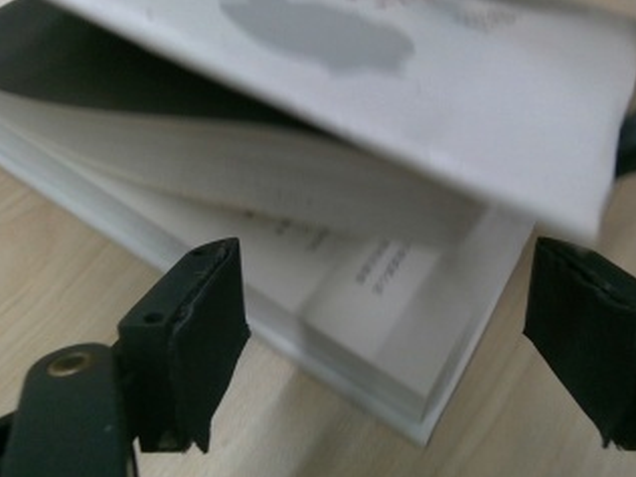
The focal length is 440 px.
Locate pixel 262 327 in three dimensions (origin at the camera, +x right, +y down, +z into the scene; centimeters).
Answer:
(-1.8, 2.9, 14.7)

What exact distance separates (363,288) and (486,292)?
1.63 inches

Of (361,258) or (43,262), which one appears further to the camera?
(43,262)

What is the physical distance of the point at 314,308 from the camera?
14.3 centimetres

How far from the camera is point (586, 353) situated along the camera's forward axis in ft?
0.24

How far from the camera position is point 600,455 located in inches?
4.69

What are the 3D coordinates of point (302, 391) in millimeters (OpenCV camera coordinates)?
(-5, 48, 137)

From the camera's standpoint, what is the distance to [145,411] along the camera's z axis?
0.07 meters

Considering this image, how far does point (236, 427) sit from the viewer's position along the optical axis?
134 mm

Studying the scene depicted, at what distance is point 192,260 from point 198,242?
68 mm

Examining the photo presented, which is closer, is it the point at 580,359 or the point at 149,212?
the point at 580,359

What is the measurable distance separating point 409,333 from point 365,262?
0.088 ft

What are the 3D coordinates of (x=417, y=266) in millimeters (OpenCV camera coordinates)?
(34, 10, 148)

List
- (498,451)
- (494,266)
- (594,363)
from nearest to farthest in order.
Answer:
(594,363) → (498,451) → (494,266)

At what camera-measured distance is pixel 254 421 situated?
0.13 metres

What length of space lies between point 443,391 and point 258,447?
58 millimetres

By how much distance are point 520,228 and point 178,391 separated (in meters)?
0.13

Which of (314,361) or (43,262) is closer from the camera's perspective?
(314,361)

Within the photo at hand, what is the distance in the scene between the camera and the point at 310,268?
0.14 metres

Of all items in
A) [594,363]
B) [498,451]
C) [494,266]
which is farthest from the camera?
[494,266]

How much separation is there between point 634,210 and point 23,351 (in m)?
0.22

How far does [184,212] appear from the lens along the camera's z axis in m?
0.16

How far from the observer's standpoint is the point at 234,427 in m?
0.13
